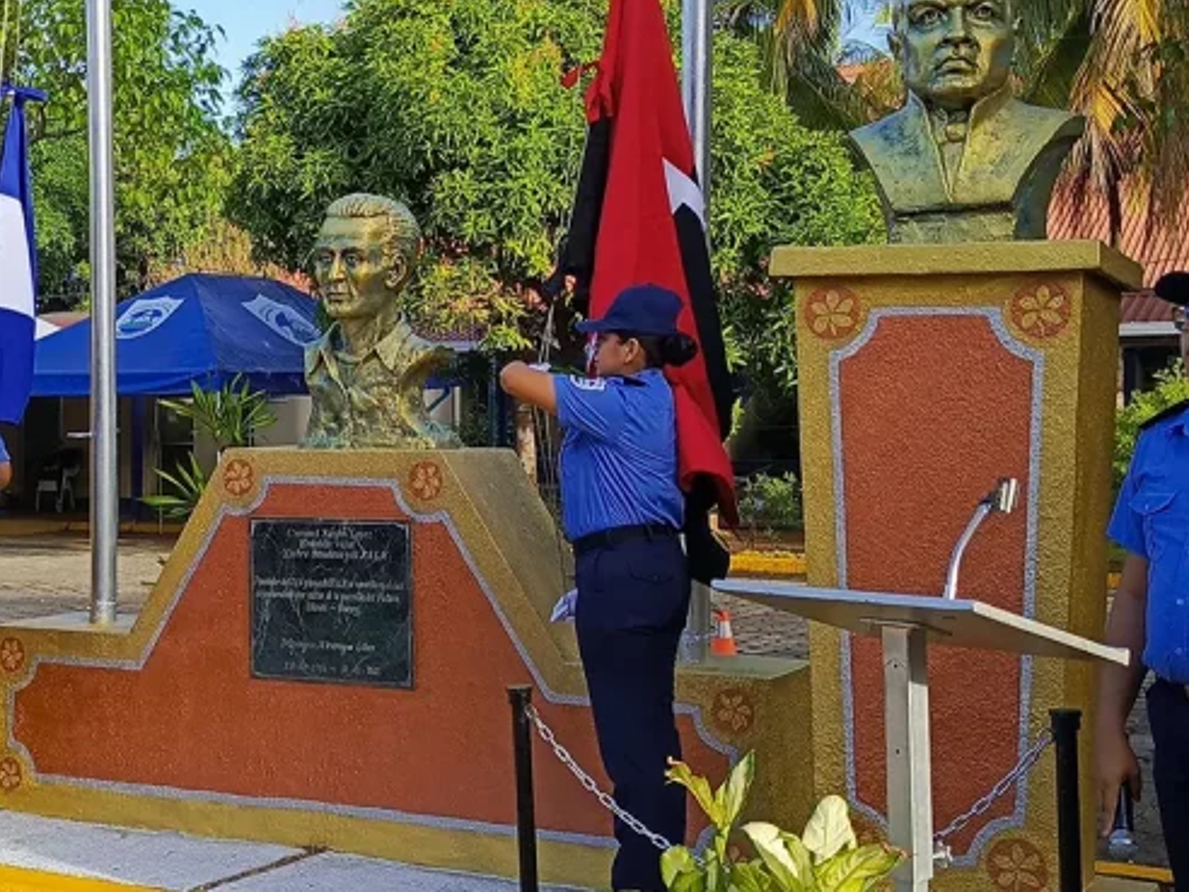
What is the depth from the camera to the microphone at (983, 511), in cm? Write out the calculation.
Opposite edges: (1016, 479), (941, 594)
Actual size across the view ≈ 28.3 cm
Apparent size = √((1016 - 941)² + (594 - 479)²) = 137 px
Focal length ≈ 1740 px
Distance from the camera = focal length × actual size / apparent size = 1740 × 28.3 / 137 = 359.4 cm
